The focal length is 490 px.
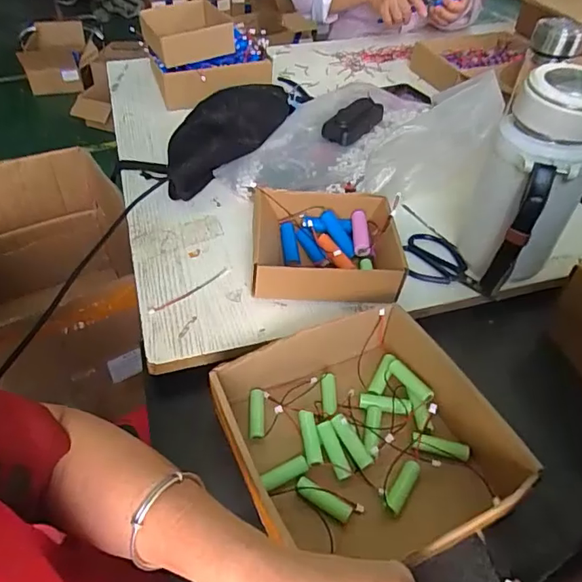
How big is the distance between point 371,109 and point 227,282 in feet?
1.163

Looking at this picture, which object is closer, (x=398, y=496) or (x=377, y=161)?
(x=398, y=496)

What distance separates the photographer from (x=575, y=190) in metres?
0.495

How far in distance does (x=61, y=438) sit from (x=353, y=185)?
481mm

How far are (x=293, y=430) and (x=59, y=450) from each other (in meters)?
0.218

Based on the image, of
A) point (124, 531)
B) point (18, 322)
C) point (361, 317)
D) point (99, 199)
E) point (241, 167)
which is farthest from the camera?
point (99, 199)

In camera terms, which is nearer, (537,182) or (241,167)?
(537,182)

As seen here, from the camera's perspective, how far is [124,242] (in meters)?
0.994

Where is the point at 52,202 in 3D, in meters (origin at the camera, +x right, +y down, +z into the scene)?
(-0.441, -0.163, 0.872)

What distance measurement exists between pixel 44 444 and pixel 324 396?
259 millimetres

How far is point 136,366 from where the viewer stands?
716 mm

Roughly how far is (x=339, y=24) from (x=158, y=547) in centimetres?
128.2

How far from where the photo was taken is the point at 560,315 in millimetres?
548

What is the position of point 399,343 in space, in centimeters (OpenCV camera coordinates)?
(11.1, 5.3, 52.6)

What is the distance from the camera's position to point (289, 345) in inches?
18.99

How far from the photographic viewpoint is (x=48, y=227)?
89.3 centimetres

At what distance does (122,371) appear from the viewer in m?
0.707

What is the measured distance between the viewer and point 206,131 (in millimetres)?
667

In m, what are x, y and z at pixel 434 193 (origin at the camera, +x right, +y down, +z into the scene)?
(0.190, -0.133, 0.671)

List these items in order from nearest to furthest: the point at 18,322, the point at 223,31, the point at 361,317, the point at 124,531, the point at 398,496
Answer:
the point at 124,531 → the point at 398,496 → the point at 361,317 → the point at 18,322 → the point at 223,31

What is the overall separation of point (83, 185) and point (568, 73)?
29.81 inches

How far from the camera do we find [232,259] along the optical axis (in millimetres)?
589

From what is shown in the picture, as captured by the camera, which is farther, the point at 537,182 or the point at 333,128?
the point at 333,128
